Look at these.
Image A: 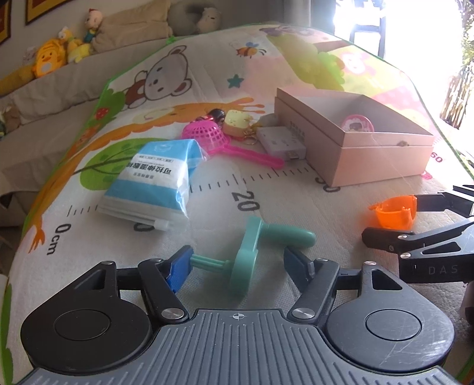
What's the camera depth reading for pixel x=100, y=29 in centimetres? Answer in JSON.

{"estimate_cm": 83.4}

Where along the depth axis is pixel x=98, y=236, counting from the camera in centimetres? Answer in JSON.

{"estimate_cm": 18.0}

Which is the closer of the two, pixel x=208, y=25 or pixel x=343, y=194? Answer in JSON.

{"estimate": "pixel x=343, y=194"}

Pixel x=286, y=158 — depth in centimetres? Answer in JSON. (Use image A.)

{"estimate_cm": 28.0}

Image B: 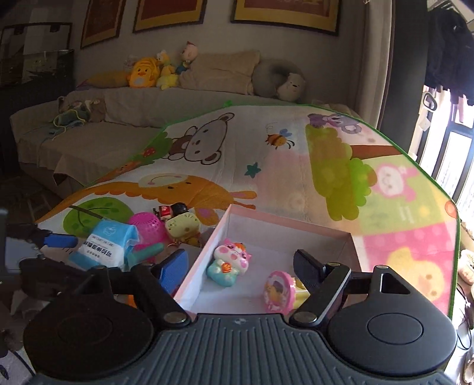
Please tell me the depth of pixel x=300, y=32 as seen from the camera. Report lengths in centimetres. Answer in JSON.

{"estimate_cm": 105.5}

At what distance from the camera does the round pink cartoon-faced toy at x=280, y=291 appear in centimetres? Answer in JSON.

{"estimate_cm": 24.0}

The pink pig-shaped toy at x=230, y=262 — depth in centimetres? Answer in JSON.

{"estimate_cm": 28.4}

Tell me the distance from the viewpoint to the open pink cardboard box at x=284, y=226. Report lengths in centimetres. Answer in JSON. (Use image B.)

{"estimate_cm": 33.7}

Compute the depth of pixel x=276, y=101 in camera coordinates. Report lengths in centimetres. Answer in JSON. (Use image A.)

{"estimate_cm": 35.5}

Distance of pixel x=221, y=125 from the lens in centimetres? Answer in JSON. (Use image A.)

{"estimate_cm": 35.5}

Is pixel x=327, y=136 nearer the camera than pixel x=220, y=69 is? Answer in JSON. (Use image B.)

{"estimate": true}

